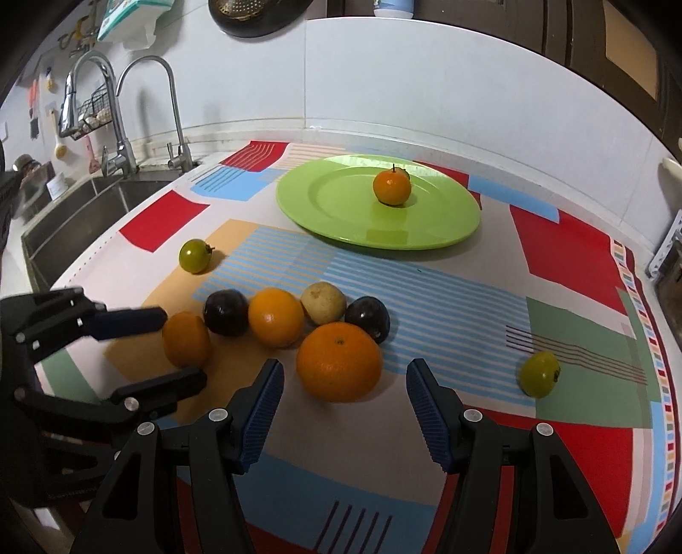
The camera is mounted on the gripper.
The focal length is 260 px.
The point at (563, 258) lies at roughly 23.4 cm from the camera.
From the point at (397, 377) to the point at (277, 268) it is 12.1 cm.
Out of the point at (277, 268) and the point at (160, 379), the one further from the camera is the point at (277, 268).
Of the point at (280, 159) and the point at (290, 374), the one farther from the camera is the point at (280, 159).
The point at (397, 377) is at a depth of 14.2 cm.
The point at (242, 390) lies at roughly 8.9 cm from the camera.
